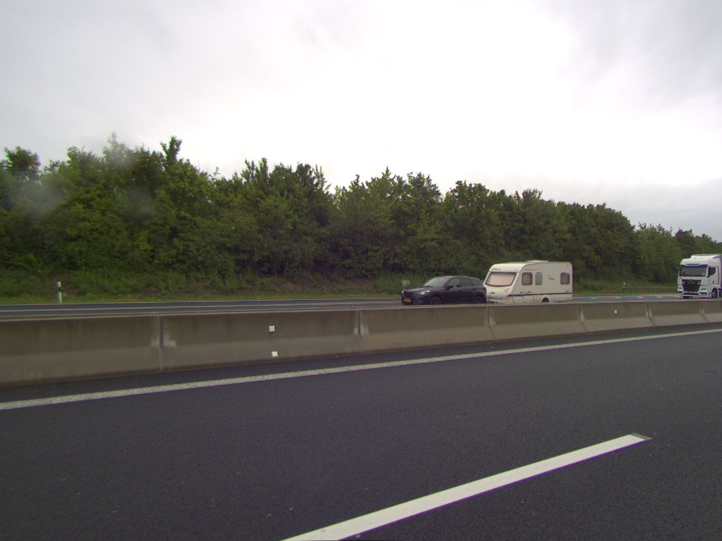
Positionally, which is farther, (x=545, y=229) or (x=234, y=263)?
(x=545, y=229)

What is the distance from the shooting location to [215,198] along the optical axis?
3875 centimetres

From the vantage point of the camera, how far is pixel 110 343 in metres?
6.28

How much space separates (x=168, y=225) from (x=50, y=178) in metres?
7.52

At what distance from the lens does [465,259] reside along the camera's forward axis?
1870 inches

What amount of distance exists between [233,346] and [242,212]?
29114 mm

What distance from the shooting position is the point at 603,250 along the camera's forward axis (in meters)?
66.2

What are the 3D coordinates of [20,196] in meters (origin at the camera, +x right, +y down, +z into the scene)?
(-19.98, -4.19, 25.73)

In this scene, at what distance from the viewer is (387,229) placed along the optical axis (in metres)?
40.4

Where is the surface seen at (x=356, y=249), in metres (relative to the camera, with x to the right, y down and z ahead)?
(-0.42, -1.72, 38.75)

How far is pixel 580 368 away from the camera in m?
7.33

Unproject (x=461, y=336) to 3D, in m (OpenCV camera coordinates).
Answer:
(2.17, 1.37, 9.67)

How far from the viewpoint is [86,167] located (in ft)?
101

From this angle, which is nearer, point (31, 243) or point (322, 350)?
point (322, 350)

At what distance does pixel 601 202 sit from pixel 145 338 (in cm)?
7845

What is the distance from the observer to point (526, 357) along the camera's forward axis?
26.8 feet

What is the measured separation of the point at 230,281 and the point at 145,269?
5444 millimetres

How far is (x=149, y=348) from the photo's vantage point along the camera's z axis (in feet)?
21.4

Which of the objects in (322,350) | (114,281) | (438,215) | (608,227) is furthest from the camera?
(608,227)

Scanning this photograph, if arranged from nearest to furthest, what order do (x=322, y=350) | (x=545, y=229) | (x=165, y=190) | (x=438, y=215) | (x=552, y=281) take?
1. (x=322, y=350)
2. (x=552, y=281)
3. (x=165, y=190)
4. (x=438, y=215)
5. (x=545, y=229)

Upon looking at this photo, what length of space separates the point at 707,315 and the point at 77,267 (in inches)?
1229

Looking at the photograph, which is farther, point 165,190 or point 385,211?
point 385,211

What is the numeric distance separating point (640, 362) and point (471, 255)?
137ft
